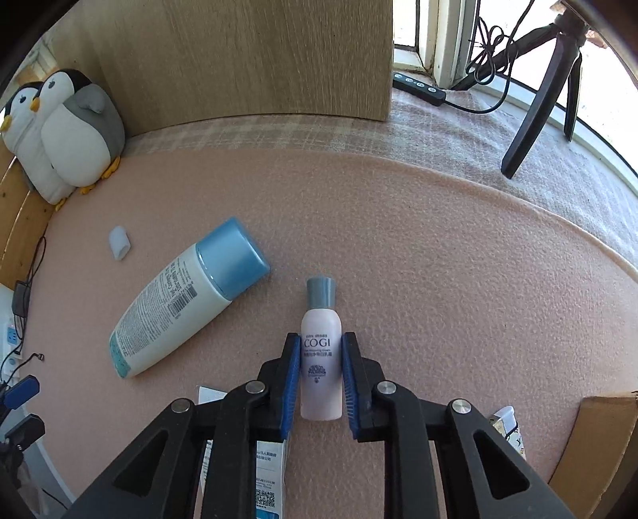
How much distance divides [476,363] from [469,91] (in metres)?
0.28

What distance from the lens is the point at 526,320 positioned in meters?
0.11

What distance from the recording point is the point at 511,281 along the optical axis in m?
0.12

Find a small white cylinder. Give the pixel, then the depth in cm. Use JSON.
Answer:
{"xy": [119, 242], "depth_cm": 17.0}

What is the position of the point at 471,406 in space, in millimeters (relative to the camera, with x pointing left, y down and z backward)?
(-50, 42, -62)

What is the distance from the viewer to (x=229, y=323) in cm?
14.2

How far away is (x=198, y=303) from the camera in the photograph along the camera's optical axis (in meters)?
0.12

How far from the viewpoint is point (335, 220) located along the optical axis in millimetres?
153

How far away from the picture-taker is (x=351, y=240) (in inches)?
5.81

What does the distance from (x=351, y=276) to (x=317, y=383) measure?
6.3 cm

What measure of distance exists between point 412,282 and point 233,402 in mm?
110

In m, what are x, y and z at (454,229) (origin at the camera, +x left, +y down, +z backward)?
(-0.086, -0.031, -0.140)

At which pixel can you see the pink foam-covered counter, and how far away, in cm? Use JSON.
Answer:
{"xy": [439, 280], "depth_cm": 13.2}

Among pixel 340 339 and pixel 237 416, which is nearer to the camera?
pixel 237 416

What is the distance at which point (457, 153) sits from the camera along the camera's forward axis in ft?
0.53

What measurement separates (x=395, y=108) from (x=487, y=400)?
245 mm

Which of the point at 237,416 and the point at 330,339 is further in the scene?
the point at 330,339

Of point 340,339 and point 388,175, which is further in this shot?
point 388,175

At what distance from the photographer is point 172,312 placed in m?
0.12
